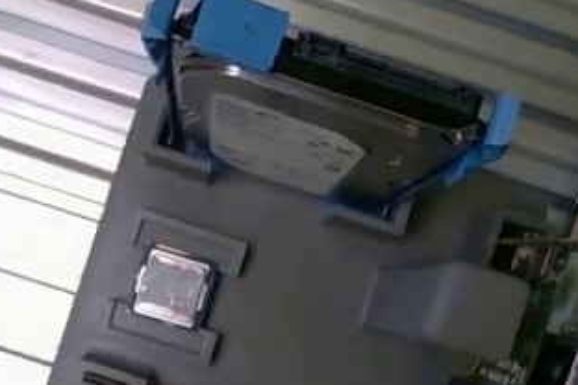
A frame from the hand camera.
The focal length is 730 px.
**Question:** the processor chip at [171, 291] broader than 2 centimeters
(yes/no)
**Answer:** Yes.

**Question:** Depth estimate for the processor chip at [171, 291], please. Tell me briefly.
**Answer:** 35.8 centimeters, roughly.

